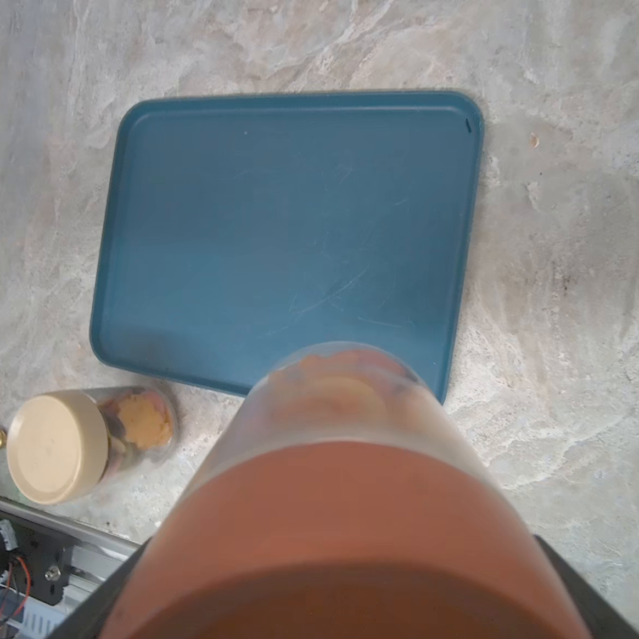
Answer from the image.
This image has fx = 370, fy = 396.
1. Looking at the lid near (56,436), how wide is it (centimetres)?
8.4 cm wide.
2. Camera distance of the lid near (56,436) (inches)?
The lid near (56,436) sits about 11.4 in away.
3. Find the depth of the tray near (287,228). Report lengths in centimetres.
Roughly 35.8 cm.
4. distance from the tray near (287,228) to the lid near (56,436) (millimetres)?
Best guess: 251 mm.
